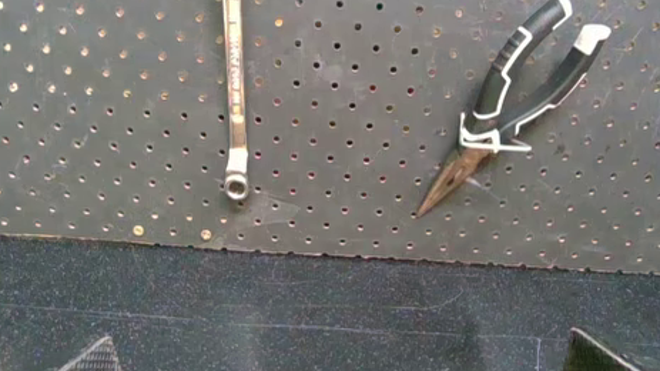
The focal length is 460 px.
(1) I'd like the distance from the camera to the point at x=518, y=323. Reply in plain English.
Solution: The point at x=518, y=323 sits 31.0 cm from the camera.
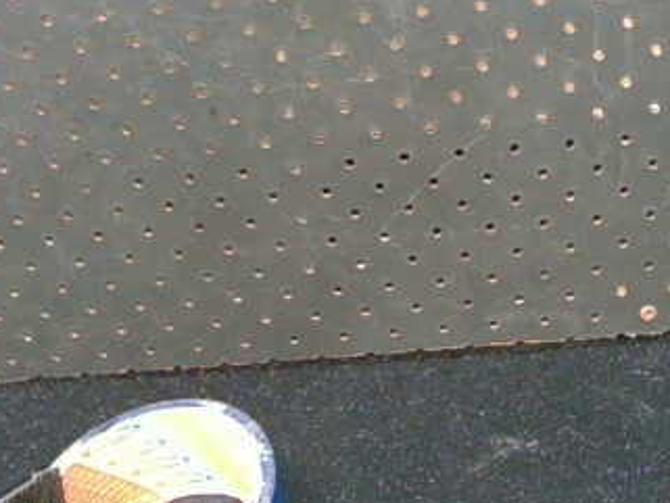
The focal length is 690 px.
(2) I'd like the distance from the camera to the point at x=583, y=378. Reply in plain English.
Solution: The point at x=583, y=378 sits 32.3 cm from the camera.
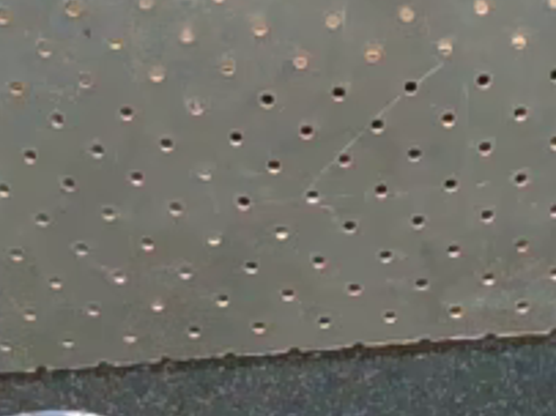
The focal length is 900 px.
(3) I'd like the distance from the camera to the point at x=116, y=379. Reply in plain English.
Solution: The point at x=116, y=379 sits 35.8 cm from the camera.
